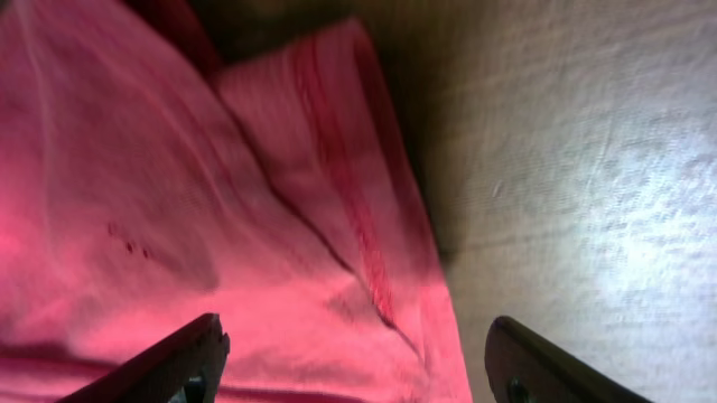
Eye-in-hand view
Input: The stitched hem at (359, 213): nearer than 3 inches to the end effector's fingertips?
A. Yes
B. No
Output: A. Yes
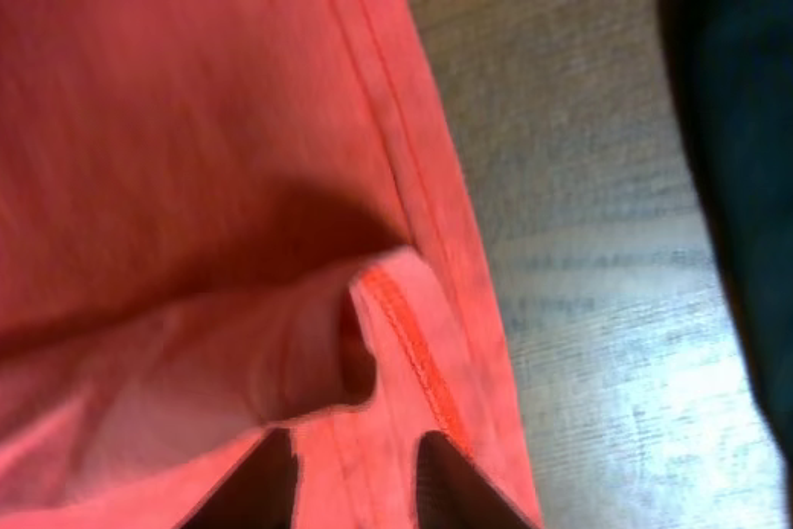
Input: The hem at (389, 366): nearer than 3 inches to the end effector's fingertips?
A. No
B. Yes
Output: B. Yes
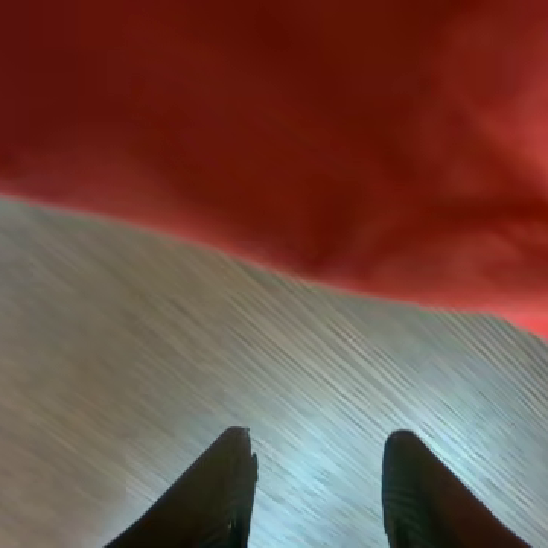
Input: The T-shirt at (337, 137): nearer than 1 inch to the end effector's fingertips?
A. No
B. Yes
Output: A. No
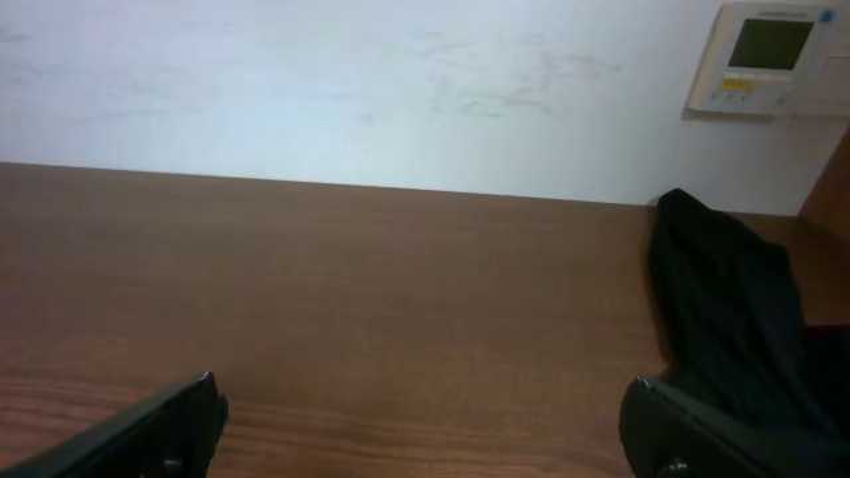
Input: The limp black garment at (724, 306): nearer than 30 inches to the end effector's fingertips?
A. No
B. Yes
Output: B. Yes
